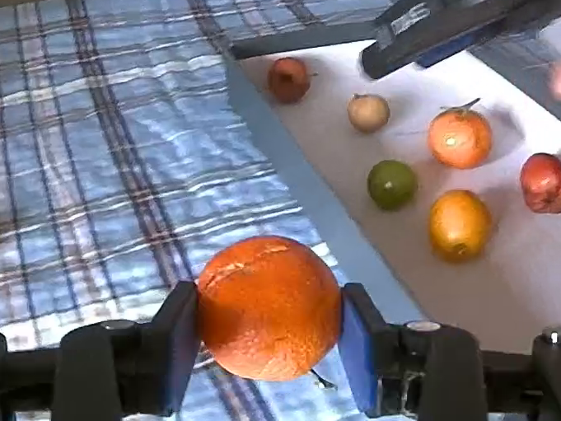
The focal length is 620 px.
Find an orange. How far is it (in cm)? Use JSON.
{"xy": [269, 300], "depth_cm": 13.8}
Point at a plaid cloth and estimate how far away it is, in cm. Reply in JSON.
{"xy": [77, 125], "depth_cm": 40.8}
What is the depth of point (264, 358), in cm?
13.8
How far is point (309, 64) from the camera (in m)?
0.44
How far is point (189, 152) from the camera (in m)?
0.38
